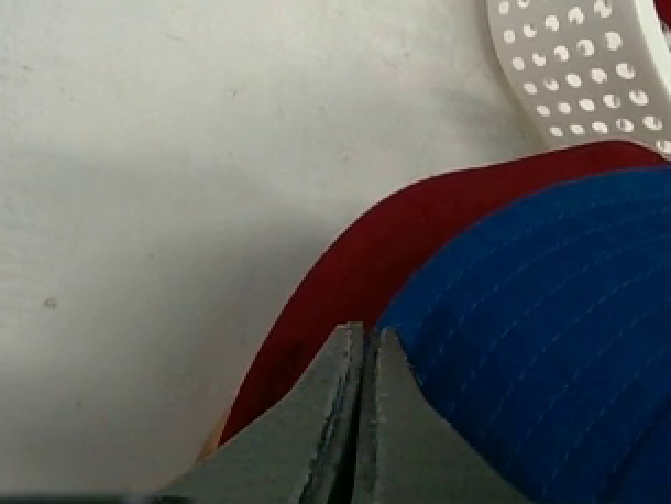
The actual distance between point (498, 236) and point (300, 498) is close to 4 in.
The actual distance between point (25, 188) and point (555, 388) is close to 6 in.
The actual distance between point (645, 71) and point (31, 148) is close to 8 in.
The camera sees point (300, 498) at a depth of 3 in.
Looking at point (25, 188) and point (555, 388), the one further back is point (25, 188).
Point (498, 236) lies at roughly 6 in from the camera.
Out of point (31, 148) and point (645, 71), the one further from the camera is point (645, 71).
